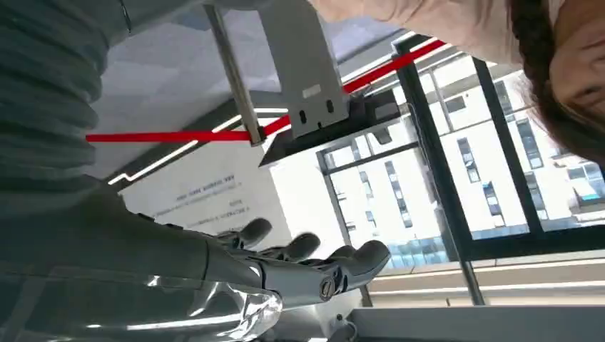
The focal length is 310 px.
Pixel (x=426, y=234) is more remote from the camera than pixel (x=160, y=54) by 1.49m.
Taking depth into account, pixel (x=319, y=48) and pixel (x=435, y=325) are 2.74m apart.
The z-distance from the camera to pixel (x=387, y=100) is 1.06m.
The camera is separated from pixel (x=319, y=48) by 1.04m.
